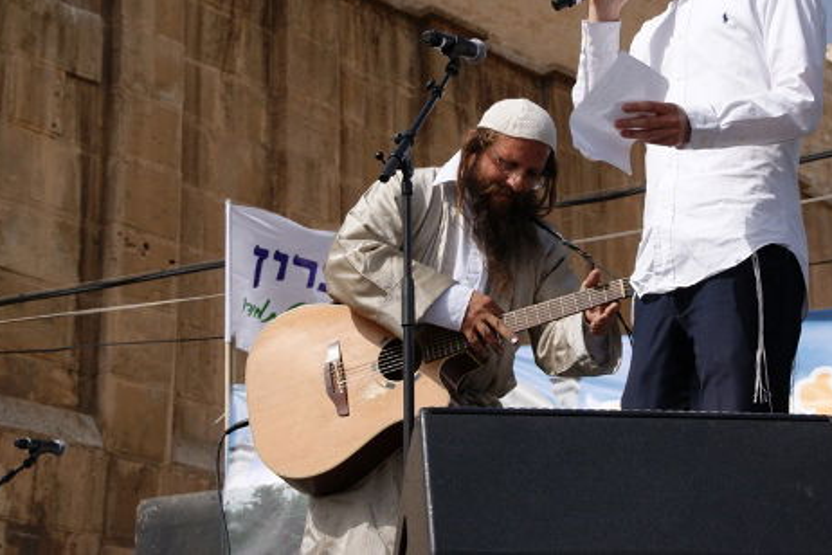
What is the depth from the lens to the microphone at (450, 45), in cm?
459.1
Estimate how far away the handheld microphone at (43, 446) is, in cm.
631.1
